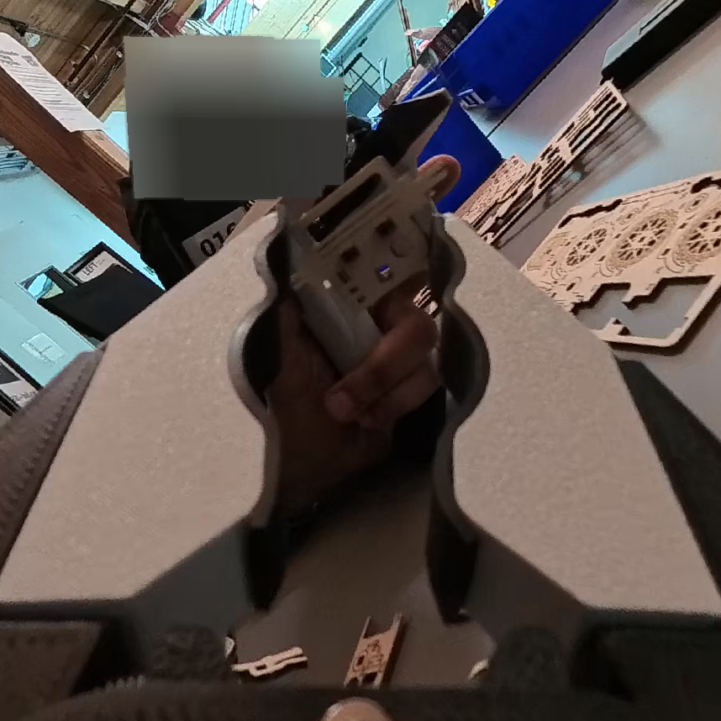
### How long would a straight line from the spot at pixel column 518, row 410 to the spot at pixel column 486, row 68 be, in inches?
33.8 inches

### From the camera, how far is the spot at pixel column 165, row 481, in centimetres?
7.7 centimetres

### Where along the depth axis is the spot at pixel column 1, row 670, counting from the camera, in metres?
0.062 metres

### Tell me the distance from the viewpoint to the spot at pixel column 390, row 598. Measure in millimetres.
257 millimetres

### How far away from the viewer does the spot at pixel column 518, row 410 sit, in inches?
3.4 inches

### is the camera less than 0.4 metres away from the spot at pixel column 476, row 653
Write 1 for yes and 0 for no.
1

